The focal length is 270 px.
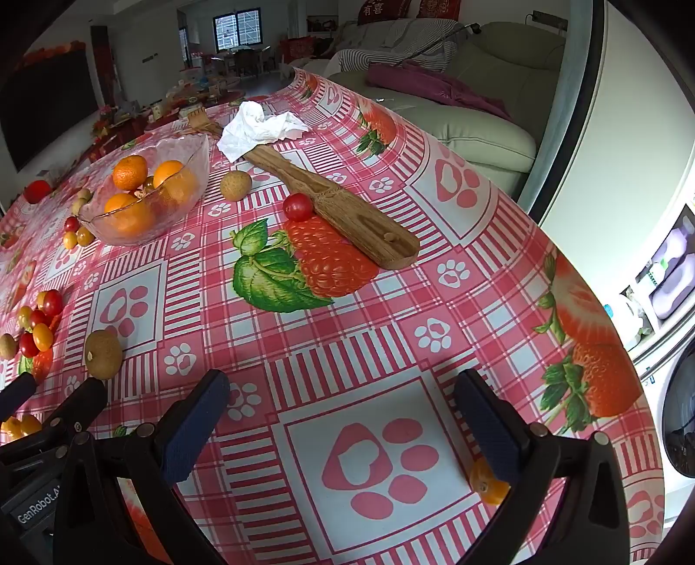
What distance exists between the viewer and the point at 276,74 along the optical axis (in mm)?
2839

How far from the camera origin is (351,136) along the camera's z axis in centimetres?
23.8

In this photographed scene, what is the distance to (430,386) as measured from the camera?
0.111m

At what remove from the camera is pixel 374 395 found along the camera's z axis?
4.33 inches

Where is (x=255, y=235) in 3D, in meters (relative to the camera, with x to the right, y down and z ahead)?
(-0.056, -0.040, 0.167)

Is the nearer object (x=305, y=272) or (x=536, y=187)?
(x=305, y=272)

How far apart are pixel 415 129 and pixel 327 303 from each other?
0.135m

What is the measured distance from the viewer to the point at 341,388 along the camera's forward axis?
112 millimetres

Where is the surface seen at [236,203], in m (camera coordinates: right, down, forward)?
(-0.083, -0.074, 0.192)

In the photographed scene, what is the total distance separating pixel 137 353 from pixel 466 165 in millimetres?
215

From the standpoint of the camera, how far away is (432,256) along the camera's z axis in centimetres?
15.1

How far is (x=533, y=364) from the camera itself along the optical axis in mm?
105

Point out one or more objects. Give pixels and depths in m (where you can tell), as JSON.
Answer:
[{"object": "long wooden utensil", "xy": [348, 213], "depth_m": 0.164}, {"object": "sofa", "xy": [479, 134], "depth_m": 0.455}, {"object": "small orange fruit", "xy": [489, 485], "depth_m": 0.073}, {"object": "brown longan", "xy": [103, 353]}, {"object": "crumpled tissue", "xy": [256, 128], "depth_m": 0.223}, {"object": "red tomato", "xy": [298, 207], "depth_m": 0.162}]

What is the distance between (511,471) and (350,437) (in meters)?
0.065

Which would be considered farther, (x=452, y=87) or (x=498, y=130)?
(x=452, y=87)

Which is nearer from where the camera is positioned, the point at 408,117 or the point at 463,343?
the point at 463,343

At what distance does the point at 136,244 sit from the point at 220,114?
36.5cm

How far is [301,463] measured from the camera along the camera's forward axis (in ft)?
0.304
